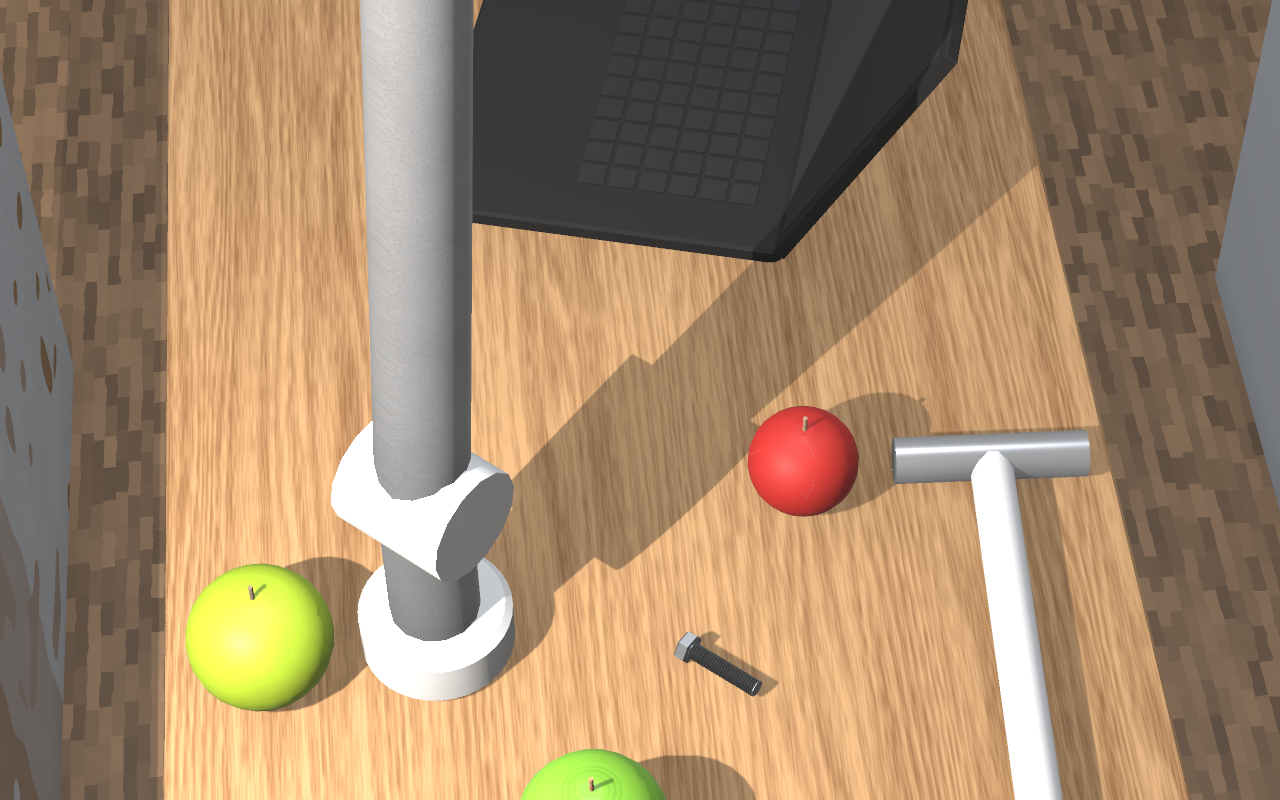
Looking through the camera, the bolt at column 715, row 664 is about 5 ft away.
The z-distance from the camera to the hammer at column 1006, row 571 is 6 ft.
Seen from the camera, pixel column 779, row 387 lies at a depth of 6 ft.
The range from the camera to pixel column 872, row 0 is 6 ft.
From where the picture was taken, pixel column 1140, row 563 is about 8 ft away.
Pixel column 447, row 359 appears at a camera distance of 5 ft.
